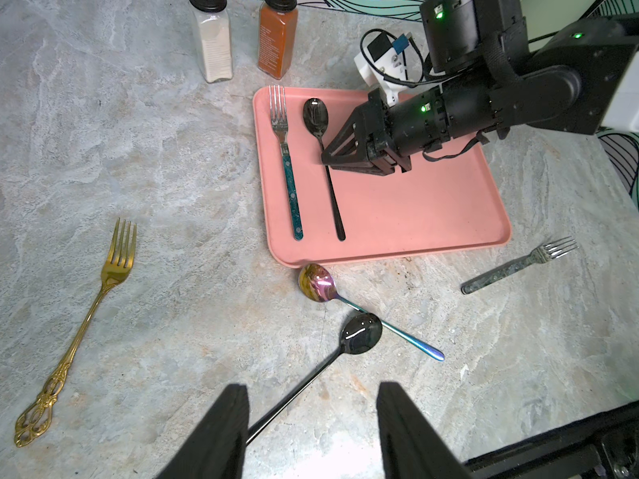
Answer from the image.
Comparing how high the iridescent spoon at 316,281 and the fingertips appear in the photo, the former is higher.
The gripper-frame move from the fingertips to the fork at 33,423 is 24.9 centimetres left, 15.4 centimetres down and 8.2 centimetres forward.
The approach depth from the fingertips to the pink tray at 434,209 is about 32.1 centimetres.
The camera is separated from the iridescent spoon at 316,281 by 31.1 centimetres.
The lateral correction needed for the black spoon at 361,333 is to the right.
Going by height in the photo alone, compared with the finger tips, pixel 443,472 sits lower.
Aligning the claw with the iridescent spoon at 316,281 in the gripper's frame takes 0.3 centimetres right and 9.1 centimetres down.
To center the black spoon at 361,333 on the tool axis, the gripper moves 5.6 centimetres right and 14.0 centimetres down.
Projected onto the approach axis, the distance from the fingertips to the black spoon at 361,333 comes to 16.9 centimetres.
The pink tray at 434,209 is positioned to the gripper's right.
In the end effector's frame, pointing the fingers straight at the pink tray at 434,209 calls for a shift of 18.3 centimetres right and 5.5 centimetres down.
